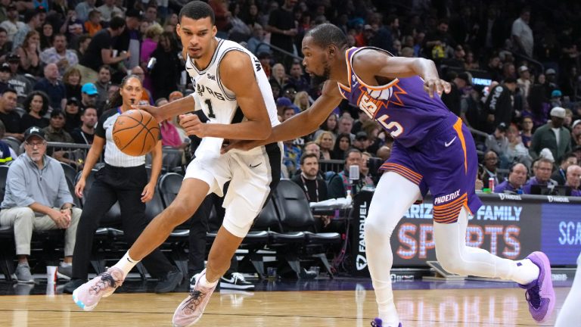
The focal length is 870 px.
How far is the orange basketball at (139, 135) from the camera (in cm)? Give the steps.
Edges: (112, 132), (160, 132)
True span ≈ 30.6 cm
Span in the image = 160 − 112 = 48 px
Depth = focal length × true span ÷ span in the image = 870 × 30.6 ÷ 48 = 554.6 cm
